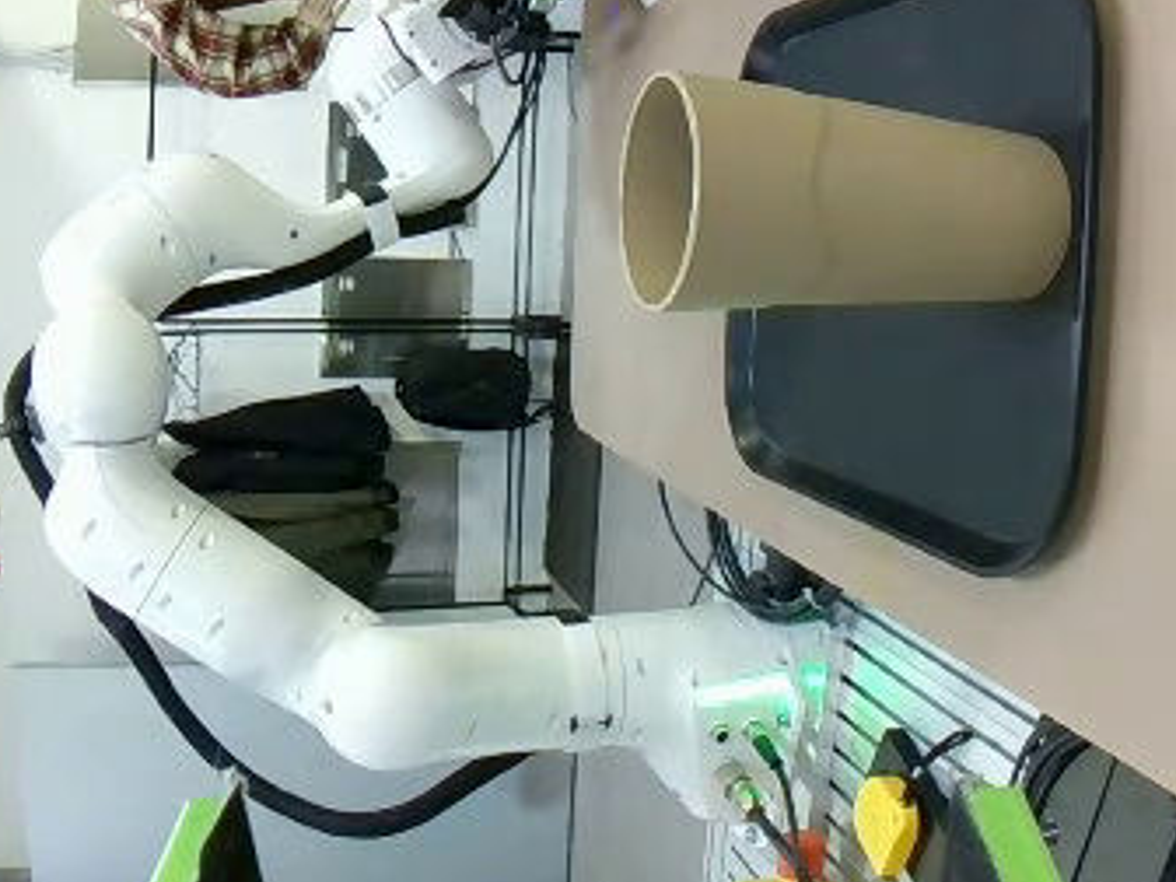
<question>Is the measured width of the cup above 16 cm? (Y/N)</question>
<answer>N.</answer>
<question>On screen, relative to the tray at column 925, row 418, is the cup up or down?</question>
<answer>up</answer>
